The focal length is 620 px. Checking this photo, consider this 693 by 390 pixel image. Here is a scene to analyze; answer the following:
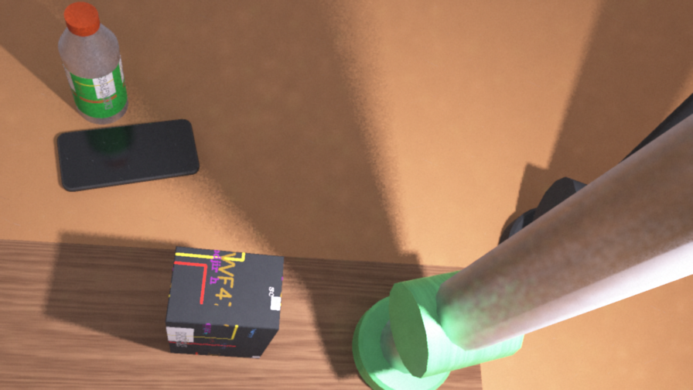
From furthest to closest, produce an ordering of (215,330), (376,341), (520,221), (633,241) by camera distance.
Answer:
1. (520,221)
2. (376,341)
3. (215,330)
4. (633,241)

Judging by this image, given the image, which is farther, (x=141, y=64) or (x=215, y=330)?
(x=141, y=64)

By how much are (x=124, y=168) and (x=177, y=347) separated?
0.709 ft

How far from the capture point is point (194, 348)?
605mm

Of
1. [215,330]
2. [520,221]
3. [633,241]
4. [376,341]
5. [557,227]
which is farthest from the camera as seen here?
[520,221]

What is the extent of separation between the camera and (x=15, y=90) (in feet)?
2.318

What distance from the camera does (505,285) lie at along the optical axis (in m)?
0.398

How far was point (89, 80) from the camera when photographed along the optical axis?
2.070 feet

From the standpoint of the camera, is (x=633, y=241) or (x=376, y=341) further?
(x=376, y=341)

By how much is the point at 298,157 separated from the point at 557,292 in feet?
1.474

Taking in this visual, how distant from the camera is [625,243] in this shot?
0.962ft

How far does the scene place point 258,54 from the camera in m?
0.800

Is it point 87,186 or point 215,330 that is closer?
point 215,330

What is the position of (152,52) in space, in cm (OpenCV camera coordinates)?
(-23.9, -17.6, 76.6)

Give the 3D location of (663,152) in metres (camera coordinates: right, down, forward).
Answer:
(0.136, -0.018, 0.267)

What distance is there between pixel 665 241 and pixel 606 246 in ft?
0.108

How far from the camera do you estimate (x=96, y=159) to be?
0.689 m

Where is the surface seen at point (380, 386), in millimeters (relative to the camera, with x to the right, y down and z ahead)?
(35, 197, 641)

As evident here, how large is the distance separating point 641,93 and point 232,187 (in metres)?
0.625

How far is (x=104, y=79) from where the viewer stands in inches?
25.10

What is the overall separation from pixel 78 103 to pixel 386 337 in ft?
1.374

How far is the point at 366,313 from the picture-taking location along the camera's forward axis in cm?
66.9

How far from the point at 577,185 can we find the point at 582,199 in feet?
1.132
